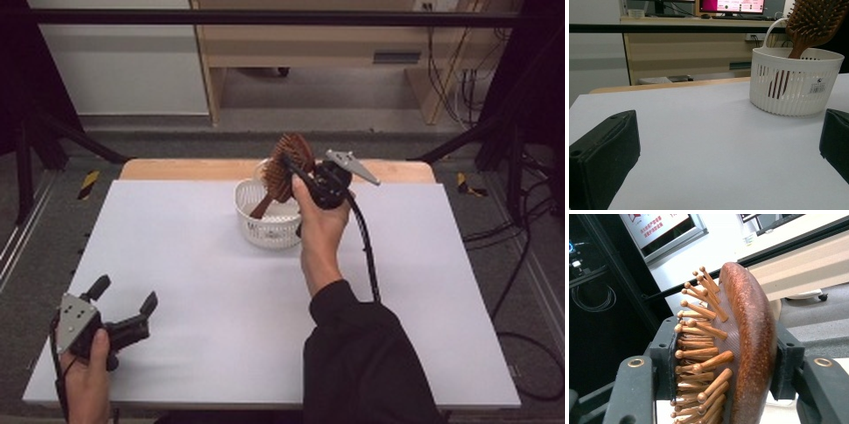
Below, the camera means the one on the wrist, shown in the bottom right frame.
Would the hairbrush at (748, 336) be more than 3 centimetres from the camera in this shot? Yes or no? yes
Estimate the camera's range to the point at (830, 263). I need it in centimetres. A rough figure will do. 109 centimetres
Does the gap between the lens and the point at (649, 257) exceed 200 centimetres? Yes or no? no
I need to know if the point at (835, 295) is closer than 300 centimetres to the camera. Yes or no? yes
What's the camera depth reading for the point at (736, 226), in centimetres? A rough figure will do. 136 centimetres
